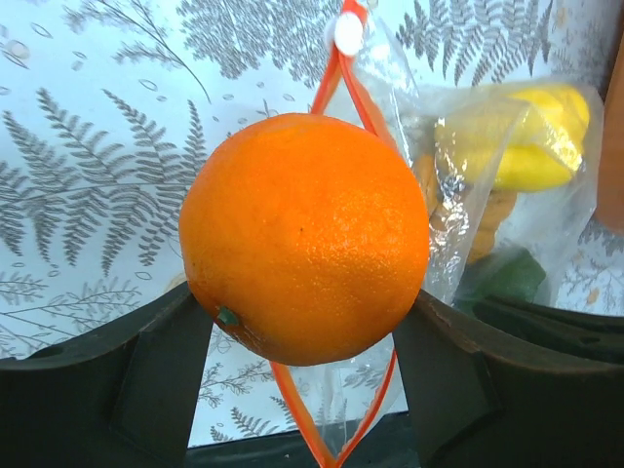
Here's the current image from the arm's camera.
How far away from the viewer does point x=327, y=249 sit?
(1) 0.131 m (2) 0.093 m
2

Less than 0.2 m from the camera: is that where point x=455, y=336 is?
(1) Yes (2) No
1

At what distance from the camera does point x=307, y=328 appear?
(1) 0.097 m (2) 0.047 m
1

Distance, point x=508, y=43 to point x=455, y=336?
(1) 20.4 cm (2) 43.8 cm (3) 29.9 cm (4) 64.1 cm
3

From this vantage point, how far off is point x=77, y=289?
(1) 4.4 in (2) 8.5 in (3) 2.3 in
2

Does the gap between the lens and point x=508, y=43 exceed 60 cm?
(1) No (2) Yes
1

